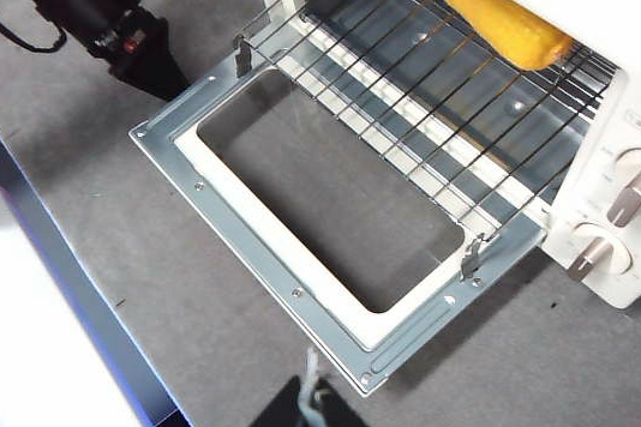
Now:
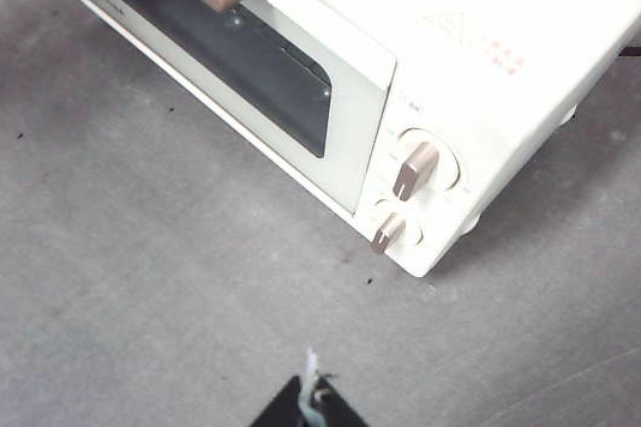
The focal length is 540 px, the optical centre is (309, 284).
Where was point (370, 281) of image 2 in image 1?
[554, 305]
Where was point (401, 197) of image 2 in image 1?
[617, 222]
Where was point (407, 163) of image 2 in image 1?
[630, 187]
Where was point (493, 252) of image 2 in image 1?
out of view
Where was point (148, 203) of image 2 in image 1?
[327, 211]
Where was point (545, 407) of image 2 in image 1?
out of view
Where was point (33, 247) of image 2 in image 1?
[224, 248]
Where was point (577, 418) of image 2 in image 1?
out of view
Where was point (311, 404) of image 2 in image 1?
on the gripper
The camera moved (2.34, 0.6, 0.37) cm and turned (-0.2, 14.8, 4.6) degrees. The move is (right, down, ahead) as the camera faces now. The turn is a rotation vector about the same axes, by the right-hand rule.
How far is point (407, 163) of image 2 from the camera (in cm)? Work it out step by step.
In image 1: (630, 187)
Lens distortion: small
Without the rotation = (630, 187) rotated by (0.2, -14.8, -4.6) degrees = (456, 178)
Parallax in x = 456 - 407 = 49 px
Pixels from centre = 456 - 309 = 147 px
Depth = (focal length × move right - pixels from centre × move ahead) / parallax = (540 × 2.34 - 147 × 0.37) / 49 = (1263.6 - 54.39) / 49 = 1209.21 / 49 = 24.7 cm
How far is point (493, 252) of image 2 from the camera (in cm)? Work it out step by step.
In image 1: out of view, so can't triangulate
Estimated depth ≈ 42.5 cm
